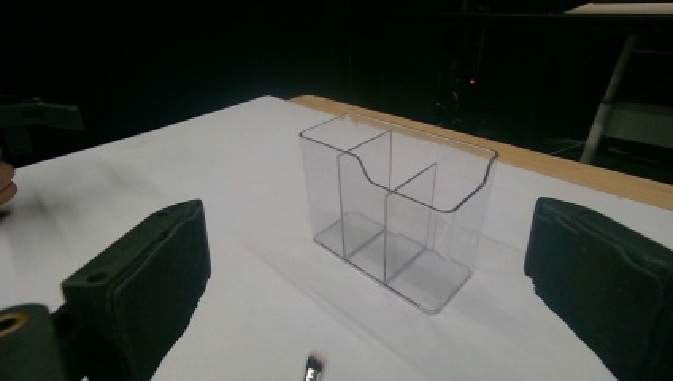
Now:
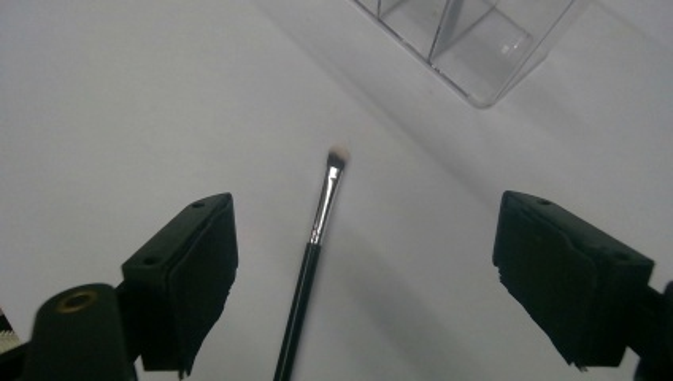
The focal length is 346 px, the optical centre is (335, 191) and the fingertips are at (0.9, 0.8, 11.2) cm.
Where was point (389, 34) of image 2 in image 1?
[354, 268]
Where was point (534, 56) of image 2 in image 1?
[462, 275]
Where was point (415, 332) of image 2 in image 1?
out of view
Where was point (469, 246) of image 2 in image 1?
out of view
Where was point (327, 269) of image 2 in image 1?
out of view
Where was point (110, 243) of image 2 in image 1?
out of view
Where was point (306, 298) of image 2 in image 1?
out of view
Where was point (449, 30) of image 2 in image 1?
[393, 259]
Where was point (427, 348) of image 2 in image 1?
out of view
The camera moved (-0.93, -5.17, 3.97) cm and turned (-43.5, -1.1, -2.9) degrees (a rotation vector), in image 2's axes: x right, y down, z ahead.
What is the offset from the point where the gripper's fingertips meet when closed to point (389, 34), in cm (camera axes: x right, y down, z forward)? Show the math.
Match in image 1: (354, 268)
Lens distortion: small
With the camera's turn undone = (354, 268) rotated by (43.5, 1.1, 2.9) degrees = (367, -15)
Shift in y = -15 − 34 = -49 px
Pixels from centre = -15 − 191 = -206 px
Depth = (focal length × move down − pixels from centre × move ahead) / shift = (346 × (-5.17) − (-206) × 3.97) / (-49) = (-1788.82 − (-817.82)) / (-49) = -971 / (-49) = 19.8 cm
Right of the camera = (x − centre x) × depth / focal length = (389 − 335) × 19.8 / 346 = 3.1 cm
Down from the camera = (y − centre y) × depth / focal length = (34 − 191) × 19.8 / 346 = -9.0 cm
Offset = (right, down, depth) − fingertips = (3.1, -9.0, 19.8) − (0.9, 0.8, 11.2) = (2.2, -9.8, 8.6) cm
If I closed now, would that point be between the fingertips? no
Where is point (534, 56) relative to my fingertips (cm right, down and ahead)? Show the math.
Match in image 1: (462, 275)
Lens distortion: small
With the camera's turn undone = (462, 275) rotated by (43.5, 1.1, 2.9) degrees = (487, 0)
Shift in y = 0 − 56 = -56 px
Pixels from centre = 0 − 191 = -191 px
Depth = (focal length × move down − pixels from centre × move ahead) / shift = (346 × (-5.17) − (-191) × 3.97) / (-56) = (-1788.82 − (-758.27)) / (-56) = -1030.55 / (-56) = 18.4 cm
Right of the camera ≈ 10.7 cm
Down from the camera ≈ -7.3 cm
Offset = (right, down, depth) − fingertips = (10.7, -7.3, 18.4) − (0.9, 0.8, 11.2) = (9.8, -8.1, 7.2) cm
If I closed now, would that point be between the fingertips? no
